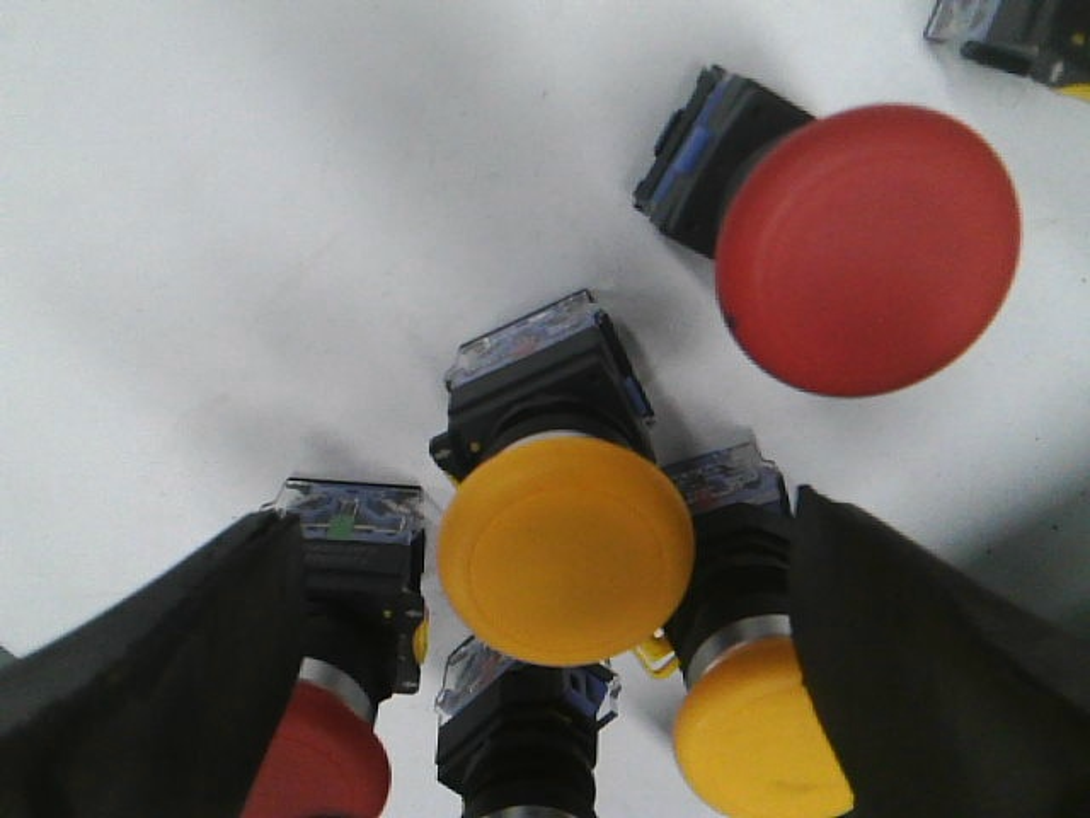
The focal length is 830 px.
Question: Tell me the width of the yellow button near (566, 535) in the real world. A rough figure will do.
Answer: 38 millimeters

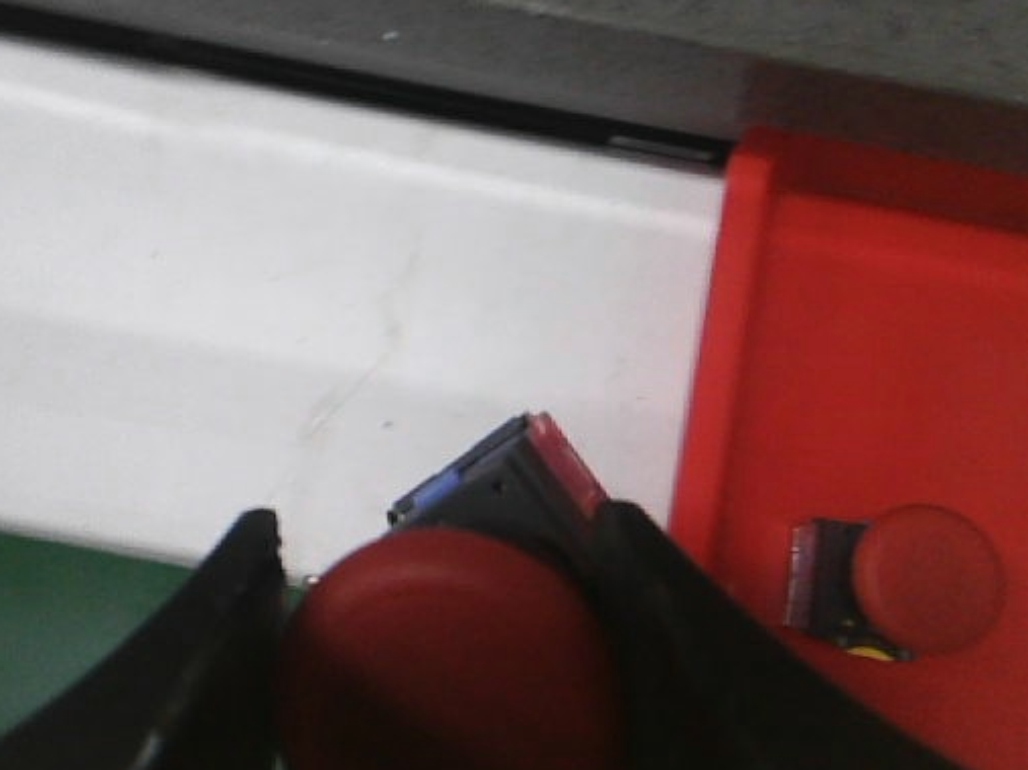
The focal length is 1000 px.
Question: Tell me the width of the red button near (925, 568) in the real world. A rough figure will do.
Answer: 36 millimeters

